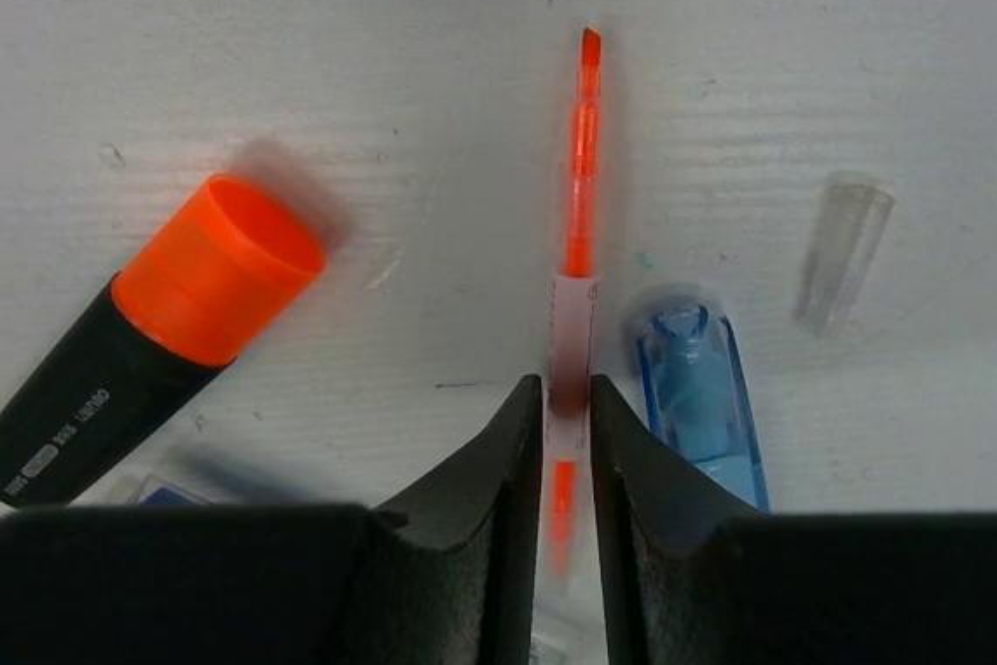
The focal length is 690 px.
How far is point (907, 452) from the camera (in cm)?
17.2
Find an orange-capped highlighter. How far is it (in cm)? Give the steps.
Position in the image: (234, 255)
Edge pixels: (93, 303), (188, 398)
Apparent span = sqrt((188 - 93)^2 + (398 - 303)^2) = 134 px
Real span ≈ 2.6 cm
Distance = focal length * real span / apparent span = 690 * 2.6 / 134 = 13.4 cm
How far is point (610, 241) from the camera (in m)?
0.140
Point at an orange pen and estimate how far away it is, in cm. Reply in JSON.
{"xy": [577, 281], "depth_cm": 14.1}
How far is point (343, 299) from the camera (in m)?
0.146
